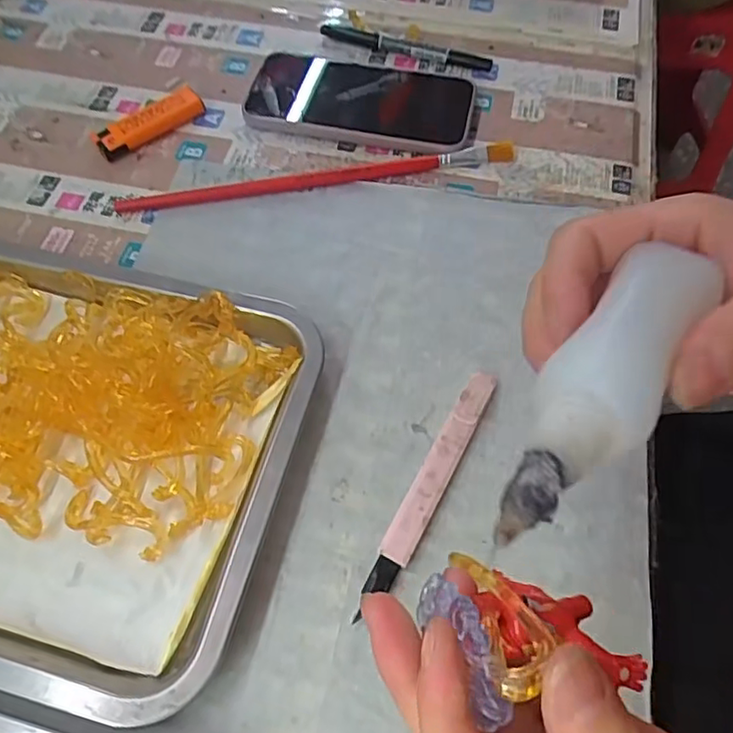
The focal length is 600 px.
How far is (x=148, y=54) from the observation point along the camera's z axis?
0.498 metres

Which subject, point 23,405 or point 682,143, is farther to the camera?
point 682,143

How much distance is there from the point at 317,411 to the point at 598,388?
0.203m

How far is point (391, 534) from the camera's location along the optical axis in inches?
11.26

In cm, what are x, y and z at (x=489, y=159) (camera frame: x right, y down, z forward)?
(8.5, -14.4, 42.1)

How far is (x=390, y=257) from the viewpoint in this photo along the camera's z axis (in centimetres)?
38.4

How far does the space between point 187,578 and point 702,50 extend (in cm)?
118.6

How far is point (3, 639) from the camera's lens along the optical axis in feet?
0.880

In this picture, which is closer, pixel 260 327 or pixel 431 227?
pixel 260 327

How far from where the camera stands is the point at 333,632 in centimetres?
27.3

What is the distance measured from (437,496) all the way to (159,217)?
260 mm

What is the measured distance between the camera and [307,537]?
0.295 m

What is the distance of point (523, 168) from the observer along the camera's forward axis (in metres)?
0.421

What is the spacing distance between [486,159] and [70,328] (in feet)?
0.950

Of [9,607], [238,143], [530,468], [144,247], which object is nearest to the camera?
[530,468]

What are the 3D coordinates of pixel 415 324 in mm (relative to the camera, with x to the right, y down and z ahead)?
(29, -25, 357)

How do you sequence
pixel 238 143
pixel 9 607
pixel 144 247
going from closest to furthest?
pixel 9 607 → pixel 144 247 → pixel 238 143

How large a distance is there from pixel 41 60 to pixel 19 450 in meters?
0.358

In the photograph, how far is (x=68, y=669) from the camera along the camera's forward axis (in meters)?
0.259

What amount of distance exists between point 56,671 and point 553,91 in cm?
48.4

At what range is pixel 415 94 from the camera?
460 millimetres

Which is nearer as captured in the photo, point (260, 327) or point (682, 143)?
point (260, 327)

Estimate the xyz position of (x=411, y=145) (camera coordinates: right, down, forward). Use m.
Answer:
(0.031, -0.155, 0.423)
